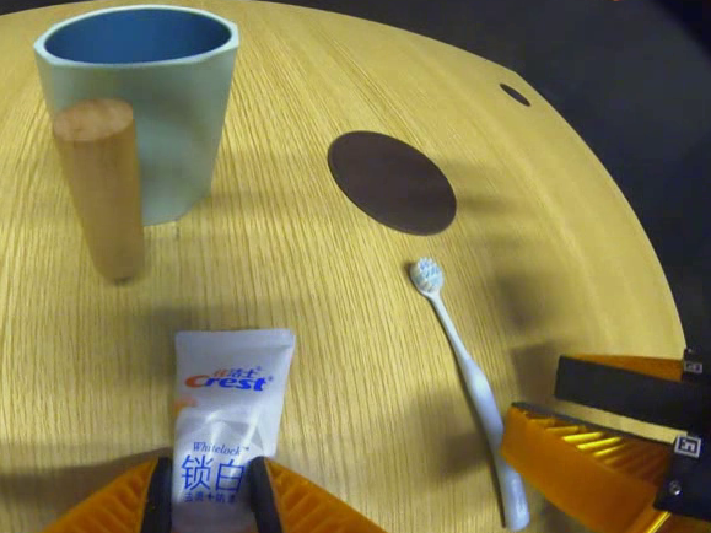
How far from the camera would you say the surface at (353, 117) is? Roughly is fine. Tell me briefly.
31 centimetres from the camera.

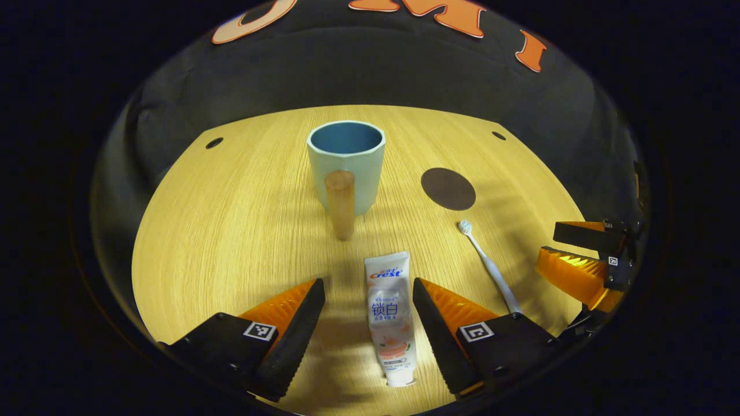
How far from the camera would you say the surface at (243, 329) is? Roughly is fine. Tell me briefly.
6 centimetres from the camera.

